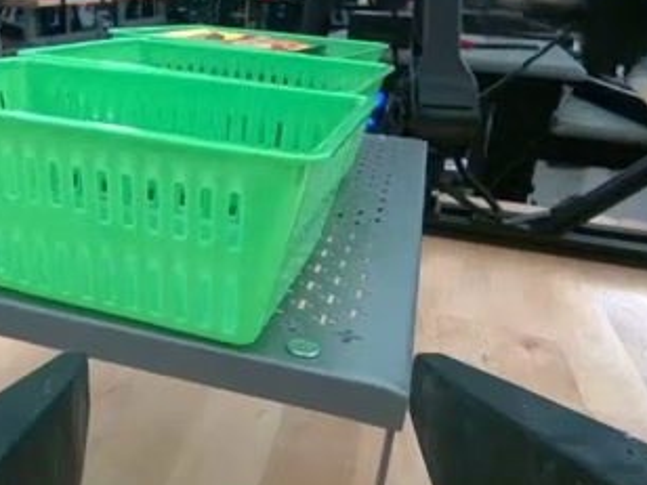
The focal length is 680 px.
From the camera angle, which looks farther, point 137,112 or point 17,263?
point 137,112

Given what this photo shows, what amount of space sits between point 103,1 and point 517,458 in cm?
501.4

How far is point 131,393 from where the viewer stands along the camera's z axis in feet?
1.344

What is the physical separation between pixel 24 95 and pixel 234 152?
15.3cm

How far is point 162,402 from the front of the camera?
0.408m

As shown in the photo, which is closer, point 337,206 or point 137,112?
point 137,112

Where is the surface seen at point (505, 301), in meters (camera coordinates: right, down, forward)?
(0.155, 0.052, 0.640)

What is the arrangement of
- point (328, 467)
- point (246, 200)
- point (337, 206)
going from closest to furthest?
point (246, 200), point (337, 206), point (328, 467)

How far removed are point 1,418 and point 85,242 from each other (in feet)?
0.350

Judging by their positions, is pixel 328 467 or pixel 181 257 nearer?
pixel 181 257

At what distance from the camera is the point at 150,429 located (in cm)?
38.2

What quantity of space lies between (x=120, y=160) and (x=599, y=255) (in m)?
0.700

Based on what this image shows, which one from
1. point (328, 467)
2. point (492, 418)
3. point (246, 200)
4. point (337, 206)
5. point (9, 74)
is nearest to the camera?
point (492, 418)

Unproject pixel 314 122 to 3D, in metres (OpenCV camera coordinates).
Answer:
(-0.005, -0.045, 0.260)

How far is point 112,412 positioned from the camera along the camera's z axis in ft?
1.284

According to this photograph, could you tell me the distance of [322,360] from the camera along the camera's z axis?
0.611 ft

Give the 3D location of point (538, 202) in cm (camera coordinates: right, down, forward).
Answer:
(29.7, -5.6, 104.1)

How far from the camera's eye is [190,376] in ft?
0.609

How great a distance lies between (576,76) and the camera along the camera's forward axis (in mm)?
1124

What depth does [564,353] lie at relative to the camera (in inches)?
22.05

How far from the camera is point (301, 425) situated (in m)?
0.406

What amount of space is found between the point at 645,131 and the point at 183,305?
3.796 feet

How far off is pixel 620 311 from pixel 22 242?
22.99 inches
